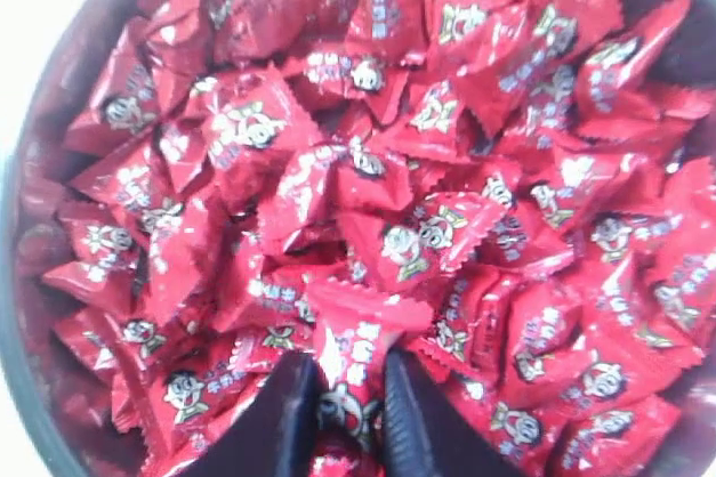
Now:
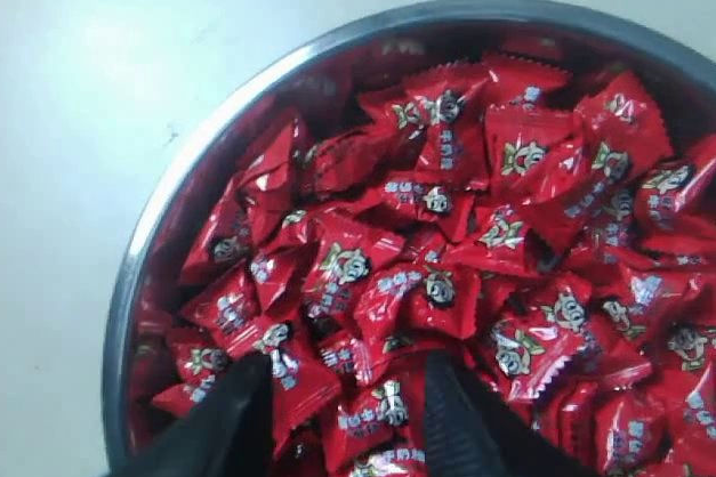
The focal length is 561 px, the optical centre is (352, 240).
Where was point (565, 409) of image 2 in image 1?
[485, 298]
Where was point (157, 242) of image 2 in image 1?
[42, 101]
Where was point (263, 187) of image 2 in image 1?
[169, 42]
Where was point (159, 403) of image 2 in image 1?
[50, 280]
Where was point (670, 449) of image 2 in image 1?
[581, 335]
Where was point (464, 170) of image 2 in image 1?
[399, 40]
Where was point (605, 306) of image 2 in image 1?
[534, 191]
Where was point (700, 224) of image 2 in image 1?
[641, 102]
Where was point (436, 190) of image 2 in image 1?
[367, 63]
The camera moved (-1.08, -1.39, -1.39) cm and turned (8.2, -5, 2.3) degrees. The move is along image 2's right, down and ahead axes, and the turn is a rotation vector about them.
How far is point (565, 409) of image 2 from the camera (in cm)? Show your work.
In image 1: (485, 298)
Lens distortion: small
With the camera's turn undone = (485, 298) rotated by (-8.2, 5, -2.3) degrees = (546, 377)
Disparity in y = 377 − 409 = -32 px
Pixels from centre = 377 − 240 = 137 px
Depth = (focal length × move down − pixels from centre × move ahead) ÷ disparity = (561 × (-1.39) − 137 × (-1.39)) ÷ (-32) = (-779.79 − (-190.43)) ÷ (-32) = -589.36 ÷ (-32) = 18.4 cm
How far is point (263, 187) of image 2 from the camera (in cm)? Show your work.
In image 1: (169, 42)
Lens distortion: small
With the camera's turn undone = (169, 42) rotated by (-8.2, 5, -2.3) degrees = (222, 138)
Disparity in y = 138 − 187 = -49 px
Pixels from centre = 138 − 240 = -102 px
Depth = (focal length × move down − pixels from centre × move ahead) ÷ disparity = (561 × (-1.39) − (-102) × (-1.39)) ÷ (-49) = (-779.79 − 141.78) ÷ (-49) = -921.57 ÷ (-49) = 18.8 cm
